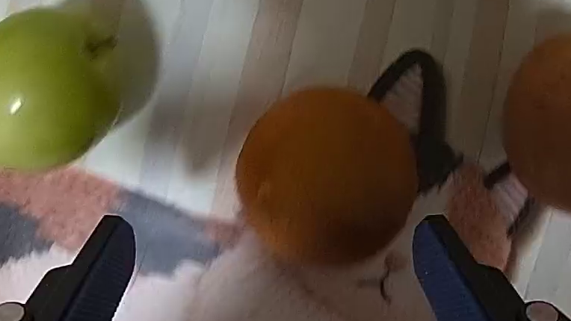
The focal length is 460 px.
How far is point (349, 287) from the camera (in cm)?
16.3
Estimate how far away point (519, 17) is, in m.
0.163
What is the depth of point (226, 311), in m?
0.163
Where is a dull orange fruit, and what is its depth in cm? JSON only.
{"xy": [326, 174], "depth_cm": 11.4}
